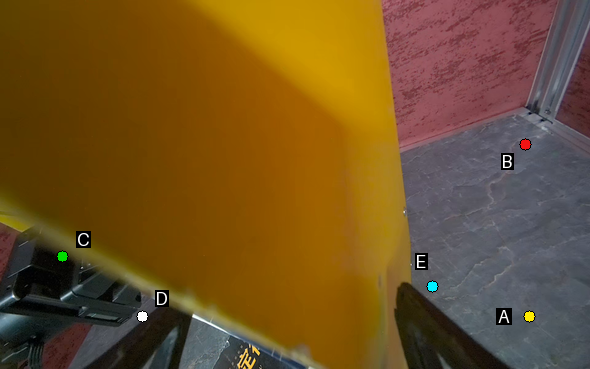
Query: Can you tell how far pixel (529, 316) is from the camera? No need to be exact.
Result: 0.25 m
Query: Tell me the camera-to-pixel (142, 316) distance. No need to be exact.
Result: 0.51 m
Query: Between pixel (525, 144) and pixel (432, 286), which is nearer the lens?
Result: pixel (432, 286)
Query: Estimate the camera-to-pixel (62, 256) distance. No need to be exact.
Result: 0.18 m
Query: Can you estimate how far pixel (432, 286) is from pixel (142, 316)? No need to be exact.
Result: 0.63 m
